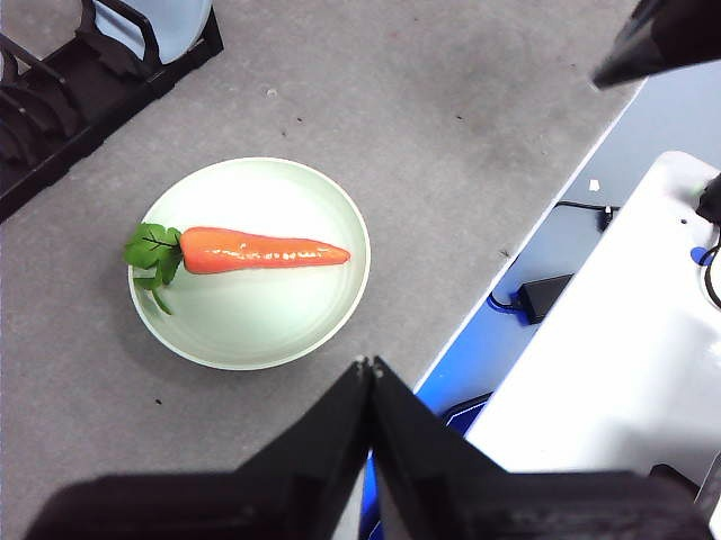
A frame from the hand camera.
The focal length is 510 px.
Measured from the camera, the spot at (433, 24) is 59.8 cm away.
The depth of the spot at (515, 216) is 49.1 cm.
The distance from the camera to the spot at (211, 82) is 54.8 cm.
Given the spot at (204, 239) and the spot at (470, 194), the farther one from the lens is the spot at (470, 194).
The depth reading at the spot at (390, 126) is 53.3 cm.
